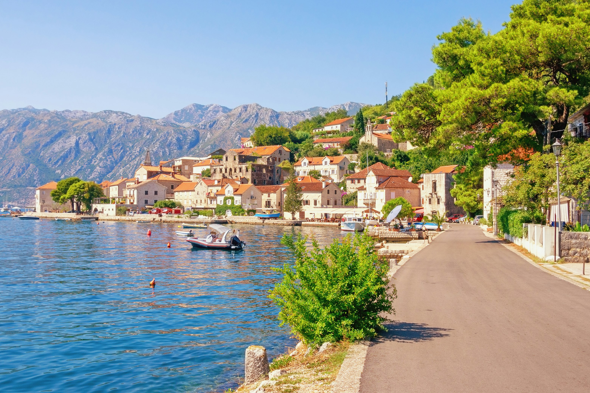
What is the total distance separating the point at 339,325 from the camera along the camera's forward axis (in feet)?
32.8

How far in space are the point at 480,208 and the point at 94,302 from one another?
66090 mm

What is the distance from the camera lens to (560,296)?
14650mm

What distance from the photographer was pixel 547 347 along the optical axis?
9.32 meters

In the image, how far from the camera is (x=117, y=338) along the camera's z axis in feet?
54.6

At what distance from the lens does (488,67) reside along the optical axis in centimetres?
3067

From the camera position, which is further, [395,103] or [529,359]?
[395,103]

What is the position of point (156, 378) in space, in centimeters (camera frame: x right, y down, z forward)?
(-339, 447, 1270)

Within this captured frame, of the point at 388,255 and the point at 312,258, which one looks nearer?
the point at 312,258

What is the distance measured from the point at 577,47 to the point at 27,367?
31.0 m

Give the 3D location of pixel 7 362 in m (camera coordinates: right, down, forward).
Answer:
(-7.97, 4.59, 14.45)

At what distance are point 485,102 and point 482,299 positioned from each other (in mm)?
18704

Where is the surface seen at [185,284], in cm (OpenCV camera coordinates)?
(-623, 500, 2926)

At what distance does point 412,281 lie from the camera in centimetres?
1885

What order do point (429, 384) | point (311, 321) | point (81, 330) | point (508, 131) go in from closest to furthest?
1. point (429, 384)
2. point (311, 321)
3. point (81, 330)
4. point (508, 131)

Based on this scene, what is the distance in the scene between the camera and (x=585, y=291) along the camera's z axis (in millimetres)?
15454

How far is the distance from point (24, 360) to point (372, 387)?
11.4m

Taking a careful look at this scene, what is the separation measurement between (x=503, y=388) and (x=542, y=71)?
30210mm

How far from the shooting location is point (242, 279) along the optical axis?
102ft

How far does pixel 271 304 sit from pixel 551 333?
45.1 ft

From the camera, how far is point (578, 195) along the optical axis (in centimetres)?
2495

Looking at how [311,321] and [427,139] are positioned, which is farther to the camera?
[427,139]

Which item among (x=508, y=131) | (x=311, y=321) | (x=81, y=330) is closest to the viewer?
(x=311, y=321)
